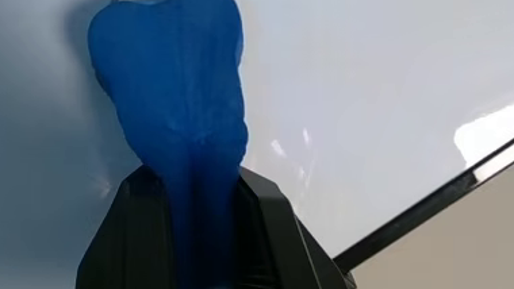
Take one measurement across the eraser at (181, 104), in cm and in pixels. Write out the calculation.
Actual size ≈ 7.0 cm
Edge pixels: (157, 2), (226, 286)
Apparent size = sqrt((226 - 157)^2 + (286 - 2)^2) = 292 px
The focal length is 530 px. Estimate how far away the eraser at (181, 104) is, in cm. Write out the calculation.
Depth = focal length * actual size / apparent size = 530 * 7.0 / 292 = 12.7 cm
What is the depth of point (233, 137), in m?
0.126
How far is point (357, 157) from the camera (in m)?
0.172
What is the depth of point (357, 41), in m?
0.164
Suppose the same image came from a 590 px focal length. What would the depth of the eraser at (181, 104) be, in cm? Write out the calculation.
Depth = focal length * actual size / apparent size = 590 * 7.0 / 292 = 14.1 cm
